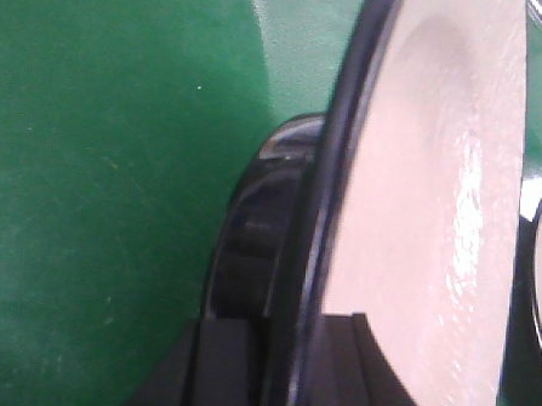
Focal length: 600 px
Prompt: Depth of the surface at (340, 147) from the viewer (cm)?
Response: 9.1

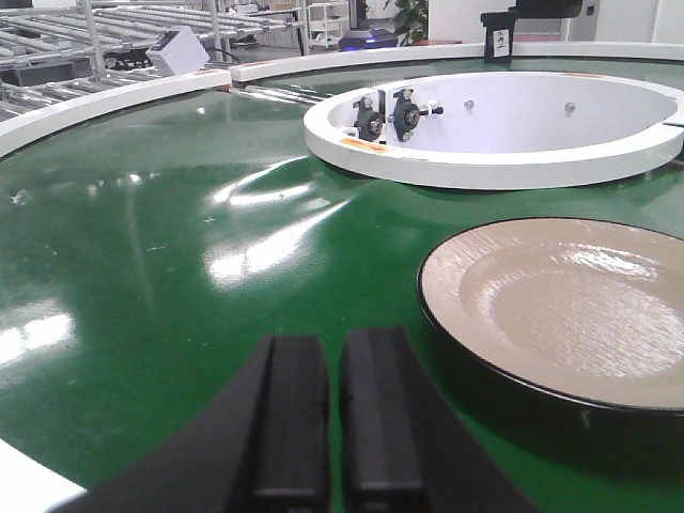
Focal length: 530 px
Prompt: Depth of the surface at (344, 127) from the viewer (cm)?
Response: 96.2

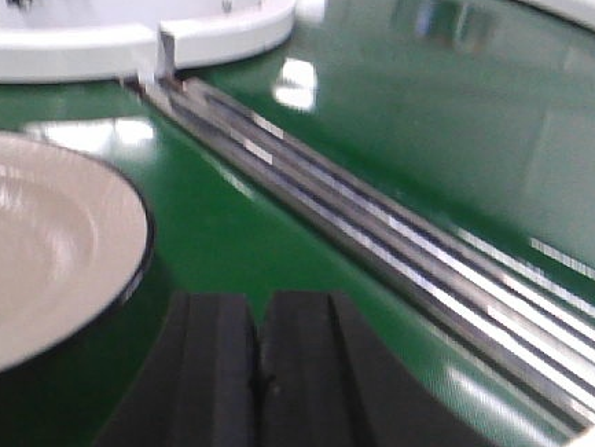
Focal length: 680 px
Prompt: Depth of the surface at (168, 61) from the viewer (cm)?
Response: 66.4

